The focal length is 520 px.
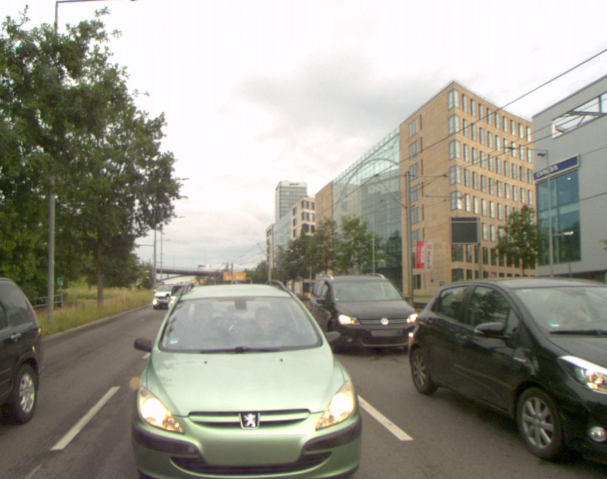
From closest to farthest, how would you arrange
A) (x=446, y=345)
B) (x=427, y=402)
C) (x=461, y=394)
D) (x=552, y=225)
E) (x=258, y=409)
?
1. (x=258, y=409)
2. (x=461, y=394)
3. (x=446, y=345)
4. (x=427, y=402)
5. (x=552, y=225)

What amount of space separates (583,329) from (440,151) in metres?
75.9

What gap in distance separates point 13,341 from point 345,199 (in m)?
30.5

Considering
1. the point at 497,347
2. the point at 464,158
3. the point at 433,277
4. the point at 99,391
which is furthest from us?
the point at 464,158

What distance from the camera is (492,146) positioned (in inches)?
3269

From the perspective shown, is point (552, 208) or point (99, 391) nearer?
point (99, 391)

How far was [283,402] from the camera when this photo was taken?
3.65 meters

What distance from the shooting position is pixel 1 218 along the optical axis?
37.8ft

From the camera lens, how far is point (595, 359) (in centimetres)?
473

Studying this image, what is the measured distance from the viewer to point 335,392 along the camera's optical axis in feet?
12.9

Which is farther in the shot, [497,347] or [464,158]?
[464,158]

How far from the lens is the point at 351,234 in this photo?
78836mm

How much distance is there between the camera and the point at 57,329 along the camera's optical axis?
15462 mm

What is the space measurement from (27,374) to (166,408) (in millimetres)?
3256

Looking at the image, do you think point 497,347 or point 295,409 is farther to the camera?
point 497,347

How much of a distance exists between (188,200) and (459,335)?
22.6 m

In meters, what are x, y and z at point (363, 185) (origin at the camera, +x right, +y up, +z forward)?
(3.08, 2.95, 31.05)

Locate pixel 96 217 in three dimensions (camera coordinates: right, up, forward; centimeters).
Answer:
(-1031, 109, 2455)

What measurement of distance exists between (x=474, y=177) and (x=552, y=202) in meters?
37.5

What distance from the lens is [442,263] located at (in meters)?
77.0

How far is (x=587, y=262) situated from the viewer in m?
52.5

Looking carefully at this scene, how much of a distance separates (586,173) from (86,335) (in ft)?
163

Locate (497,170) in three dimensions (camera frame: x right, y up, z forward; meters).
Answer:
(27.23, 9.75, 83.75)
